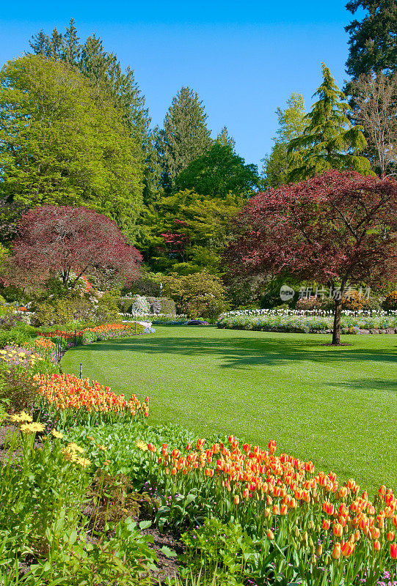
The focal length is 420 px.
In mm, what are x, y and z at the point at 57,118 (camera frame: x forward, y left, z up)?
(23547, 7967, 9897)

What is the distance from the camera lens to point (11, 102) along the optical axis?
22.1 metres

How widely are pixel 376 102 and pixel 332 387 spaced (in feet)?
89.1

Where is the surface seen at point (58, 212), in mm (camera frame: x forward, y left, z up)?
(15664, 5272, 3023)

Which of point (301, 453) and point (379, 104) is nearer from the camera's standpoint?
point (301, 453)

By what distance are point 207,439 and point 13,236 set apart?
72.1 ft

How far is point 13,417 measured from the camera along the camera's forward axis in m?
2.41

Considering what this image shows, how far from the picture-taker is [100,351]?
1063 cm

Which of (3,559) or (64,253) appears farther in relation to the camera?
(64,253)

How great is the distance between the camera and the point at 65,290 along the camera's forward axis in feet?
51.4

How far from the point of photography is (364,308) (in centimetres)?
2003

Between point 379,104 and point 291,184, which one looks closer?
point 291,184

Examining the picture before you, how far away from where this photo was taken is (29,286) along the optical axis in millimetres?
16375

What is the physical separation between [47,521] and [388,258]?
10.5 meters

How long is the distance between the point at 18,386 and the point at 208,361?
5213mm

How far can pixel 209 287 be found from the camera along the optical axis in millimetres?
23078

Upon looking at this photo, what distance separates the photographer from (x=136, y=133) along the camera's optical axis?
1438 inches

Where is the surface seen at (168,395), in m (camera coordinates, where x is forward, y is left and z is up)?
(6.23, 0.45, -1.53)

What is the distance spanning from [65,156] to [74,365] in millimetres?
17814

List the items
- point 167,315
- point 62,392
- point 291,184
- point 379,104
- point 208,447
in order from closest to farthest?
point 208,447, point 62,392, point 291,184, point 167,315, point 379,104

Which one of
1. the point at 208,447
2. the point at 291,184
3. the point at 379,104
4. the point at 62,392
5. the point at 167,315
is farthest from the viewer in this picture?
the point at 379,104

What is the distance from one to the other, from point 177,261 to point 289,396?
2731 cm

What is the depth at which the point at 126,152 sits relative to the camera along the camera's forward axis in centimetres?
2930
